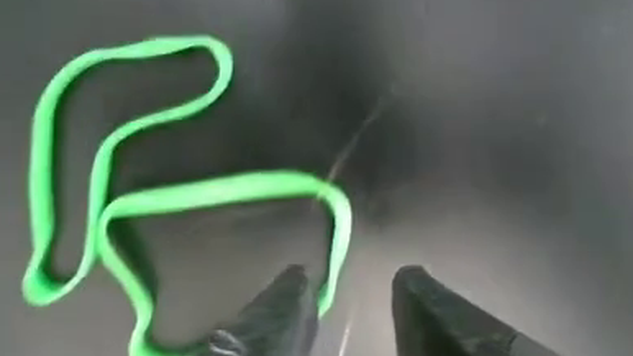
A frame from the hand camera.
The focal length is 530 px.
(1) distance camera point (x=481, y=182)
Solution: About 12.6 centimeters.
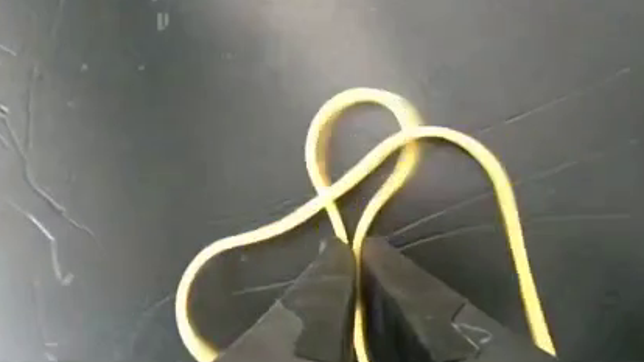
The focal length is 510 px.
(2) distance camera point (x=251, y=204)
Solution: About 11.2 centimeters.
